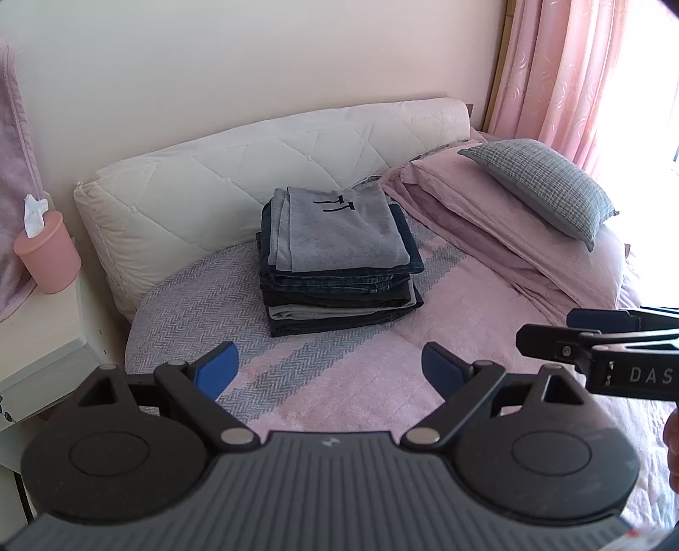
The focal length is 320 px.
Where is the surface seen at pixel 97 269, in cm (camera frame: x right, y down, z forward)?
(-65.4, -0.3, 71.8)

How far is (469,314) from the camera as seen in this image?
2.115ft

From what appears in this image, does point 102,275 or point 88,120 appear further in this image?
point 102,275

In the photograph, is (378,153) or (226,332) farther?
(378,153)

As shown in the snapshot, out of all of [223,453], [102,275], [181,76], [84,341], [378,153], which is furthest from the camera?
[378,153]

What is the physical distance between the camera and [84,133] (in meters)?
0.518

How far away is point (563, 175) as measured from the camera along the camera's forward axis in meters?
0.597

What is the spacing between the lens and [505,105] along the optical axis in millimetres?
1467

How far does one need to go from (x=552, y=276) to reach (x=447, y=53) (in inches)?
44.32

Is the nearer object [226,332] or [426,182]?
[226,332]

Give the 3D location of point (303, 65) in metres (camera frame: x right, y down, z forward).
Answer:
(-0.080, -0.601, 0.788)

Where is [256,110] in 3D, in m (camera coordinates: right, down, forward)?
(-0.207, -0.446, 0.786)

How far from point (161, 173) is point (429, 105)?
3.317ft

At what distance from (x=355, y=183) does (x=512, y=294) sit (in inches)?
21.13

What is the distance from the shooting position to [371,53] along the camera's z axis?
35.46 inches

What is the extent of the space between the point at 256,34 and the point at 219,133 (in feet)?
0.980

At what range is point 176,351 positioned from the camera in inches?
21.48

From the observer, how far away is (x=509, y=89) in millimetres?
1396

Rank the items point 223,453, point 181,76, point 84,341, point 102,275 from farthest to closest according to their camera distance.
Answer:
point 102,275
point 181,76
point 84,341
point 223,453

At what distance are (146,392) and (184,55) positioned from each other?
0.795 meters

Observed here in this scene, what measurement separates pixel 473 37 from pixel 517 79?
37.5 cm

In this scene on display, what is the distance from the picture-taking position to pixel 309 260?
20.54 inches

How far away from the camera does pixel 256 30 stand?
2.095 feet
